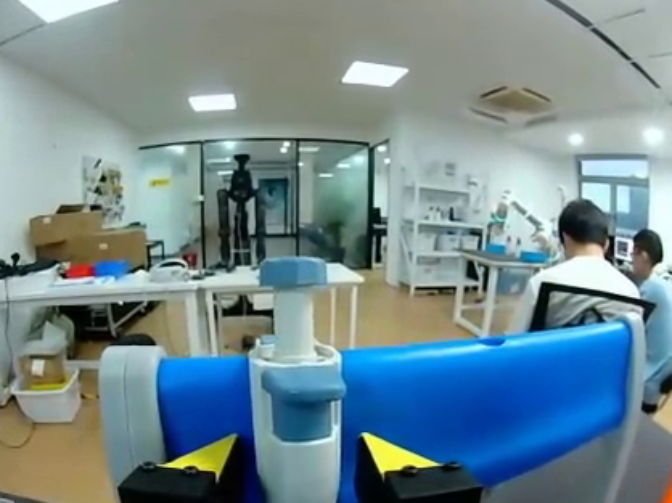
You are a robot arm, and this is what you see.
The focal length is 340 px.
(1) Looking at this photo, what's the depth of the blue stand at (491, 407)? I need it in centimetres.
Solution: Depth: 11.8 centimetres.
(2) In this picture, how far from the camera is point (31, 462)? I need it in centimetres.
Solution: Roughly 89.1 centimetres.
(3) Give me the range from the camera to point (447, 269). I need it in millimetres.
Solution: Point (447, 269) sits about 4558 millimetres away.
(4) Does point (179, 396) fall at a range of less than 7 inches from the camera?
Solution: yes
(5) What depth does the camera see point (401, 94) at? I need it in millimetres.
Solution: Somewhere near 3984 millimetres.
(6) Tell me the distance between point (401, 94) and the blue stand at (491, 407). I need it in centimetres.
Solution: About 446.3 centimetres apart.
